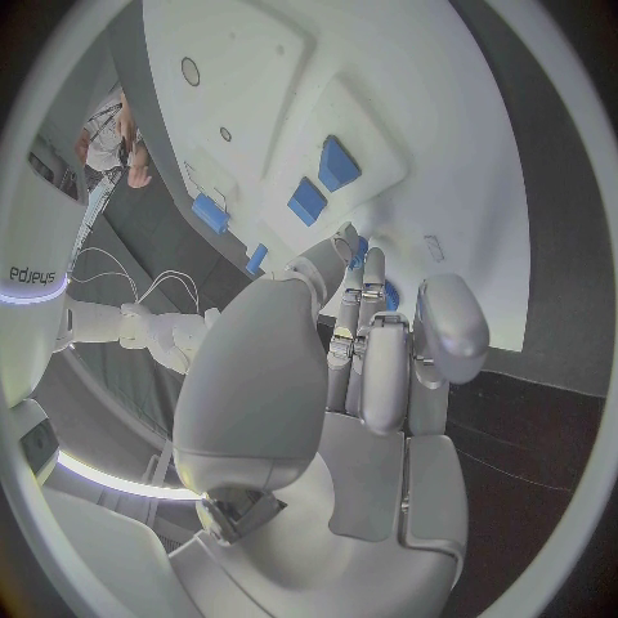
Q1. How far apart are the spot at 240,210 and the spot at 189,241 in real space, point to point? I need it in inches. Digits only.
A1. 52.9

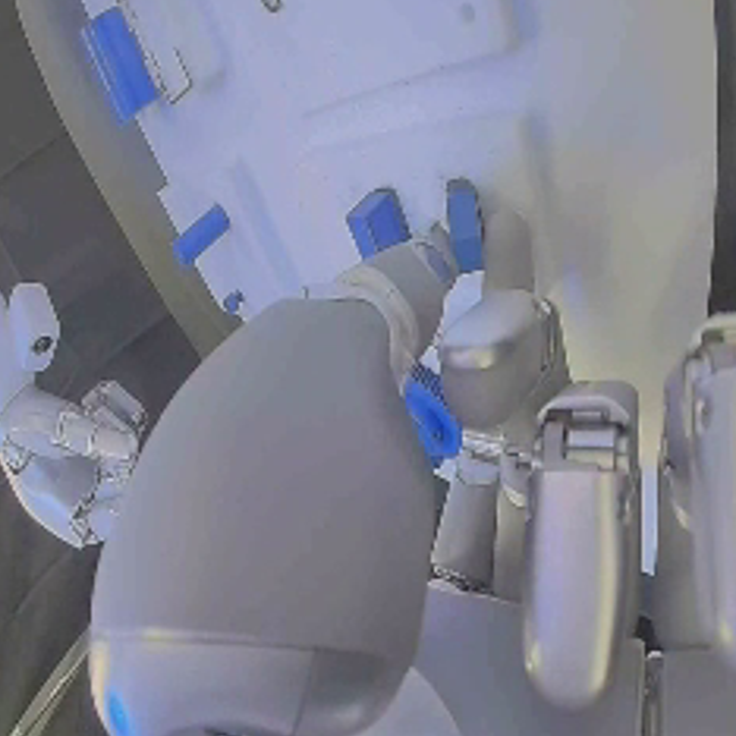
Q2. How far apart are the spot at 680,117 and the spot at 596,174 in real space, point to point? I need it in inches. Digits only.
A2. 1.1

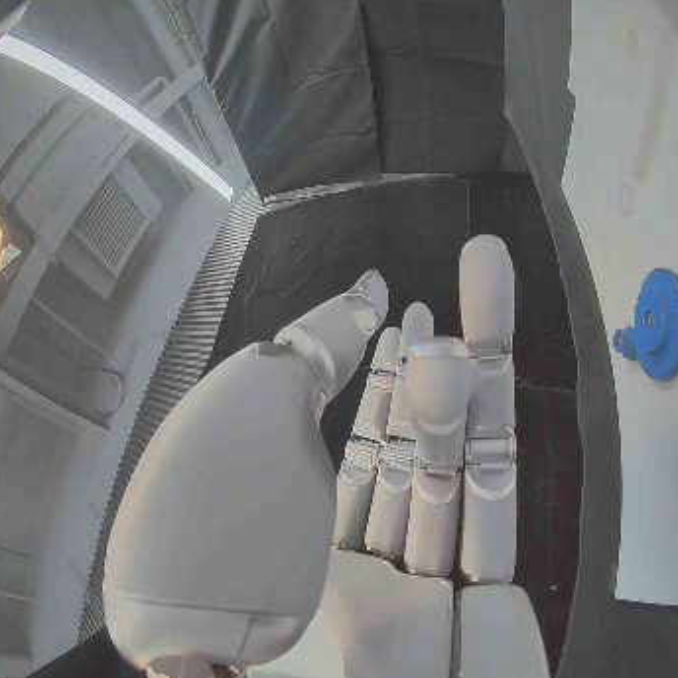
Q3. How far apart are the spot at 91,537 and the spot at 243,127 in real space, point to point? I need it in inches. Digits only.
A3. 79.9

